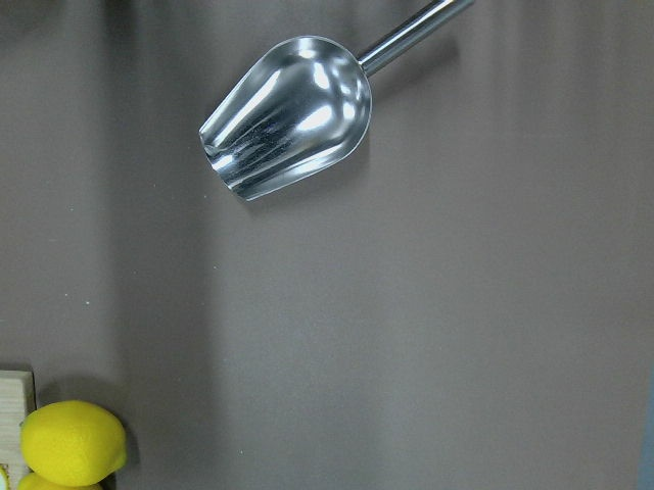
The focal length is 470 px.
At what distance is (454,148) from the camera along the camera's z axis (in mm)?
404

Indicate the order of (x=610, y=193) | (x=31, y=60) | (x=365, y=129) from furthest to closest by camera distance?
(x=610, y=193)
(x=31, y=60)
(x=365, y=129)

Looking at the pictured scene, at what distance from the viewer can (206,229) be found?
1.350ft

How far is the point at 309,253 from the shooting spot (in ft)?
1.369

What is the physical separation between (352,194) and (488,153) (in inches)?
4.82

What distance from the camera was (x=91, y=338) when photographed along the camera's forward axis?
0.425 m

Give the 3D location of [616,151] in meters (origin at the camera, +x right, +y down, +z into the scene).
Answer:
(0.249, -0.080, 0.408)

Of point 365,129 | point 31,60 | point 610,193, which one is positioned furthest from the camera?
point 610,193

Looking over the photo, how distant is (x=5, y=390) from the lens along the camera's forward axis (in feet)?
1.360

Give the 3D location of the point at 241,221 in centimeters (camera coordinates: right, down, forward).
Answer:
(-7.5, -2.0, 41.1)

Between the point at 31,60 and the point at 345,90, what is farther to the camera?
the point at 31,60

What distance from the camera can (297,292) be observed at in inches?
16.64

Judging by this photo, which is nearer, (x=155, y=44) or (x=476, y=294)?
(x=155, y=44)

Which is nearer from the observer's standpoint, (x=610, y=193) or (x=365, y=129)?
(x=365, y=129)

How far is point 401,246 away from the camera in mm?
418

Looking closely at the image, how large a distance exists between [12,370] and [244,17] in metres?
0.373

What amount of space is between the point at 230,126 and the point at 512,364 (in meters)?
0.329

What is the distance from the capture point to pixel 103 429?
39.8cm

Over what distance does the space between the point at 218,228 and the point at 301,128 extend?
115 mm

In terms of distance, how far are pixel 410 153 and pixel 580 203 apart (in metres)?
0.158

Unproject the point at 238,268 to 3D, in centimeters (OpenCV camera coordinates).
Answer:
(-7.9, 2.3, 41.8)

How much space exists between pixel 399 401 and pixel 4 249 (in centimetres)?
37.7

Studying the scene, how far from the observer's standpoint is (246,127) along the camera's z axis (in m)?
0.376
